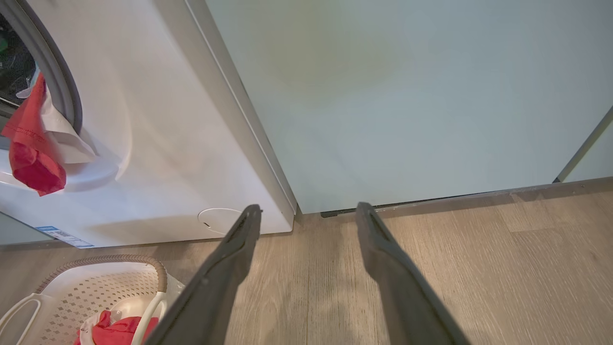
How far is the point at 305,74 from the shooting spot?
22.9 cm

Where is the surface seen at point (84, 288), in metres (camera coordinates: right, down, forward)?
(-0.429, 0.225, 0.432)

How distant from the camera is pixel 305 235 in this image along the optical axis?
1.644 ft

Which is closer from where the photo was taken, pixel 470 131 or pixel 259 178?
pixel 470 131

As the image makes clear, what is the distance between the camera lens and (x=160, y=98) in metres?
0.24

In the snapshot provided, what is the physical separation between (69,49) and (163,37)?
11.6 cm

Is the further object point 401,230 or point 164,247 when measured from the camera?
point 164,247

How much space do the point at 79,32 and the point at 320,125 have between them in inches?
9.84

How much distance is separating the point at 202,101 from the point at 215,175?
0.411ft

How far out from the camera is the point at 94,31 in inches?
7.83

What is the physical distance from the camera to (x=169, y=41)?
20.0 cm

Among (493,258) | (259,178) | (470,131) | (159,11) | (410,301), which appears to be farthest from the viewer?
(493,258)

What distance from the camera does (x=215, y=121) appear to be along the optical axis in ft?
0.87

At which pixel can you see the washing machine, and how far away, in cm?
[182,119], 26.4 cm

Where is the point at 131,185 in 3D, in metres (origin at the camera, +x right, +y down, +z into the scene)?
(-0.278, 0.021, 0.368)

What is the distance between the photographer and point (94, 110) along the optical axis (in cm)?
27.9

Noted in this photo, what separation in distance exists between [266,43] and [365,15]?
0.09 metres

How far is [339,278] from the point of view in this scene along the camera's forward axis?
1.405 ft
